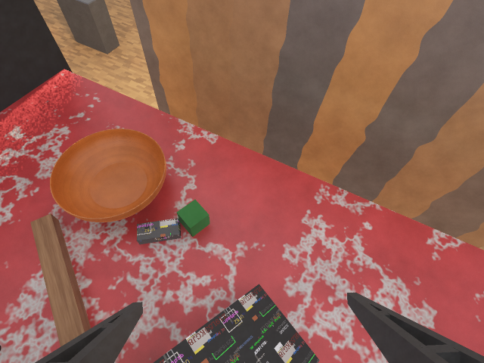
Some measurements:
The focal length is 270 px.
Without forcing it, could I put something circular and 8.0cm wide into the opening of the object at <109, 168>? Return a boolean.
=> true
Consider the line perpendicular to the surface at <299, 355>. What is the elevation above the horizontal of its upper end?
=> 58 deg
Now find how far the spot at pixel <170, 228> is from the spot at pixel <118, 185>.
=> 10.8cm
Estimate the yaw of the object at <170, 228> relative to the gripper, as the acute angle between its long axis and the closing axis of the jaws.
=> 8 deg
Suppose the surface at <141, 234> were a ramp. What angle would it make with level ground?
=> 0 deg
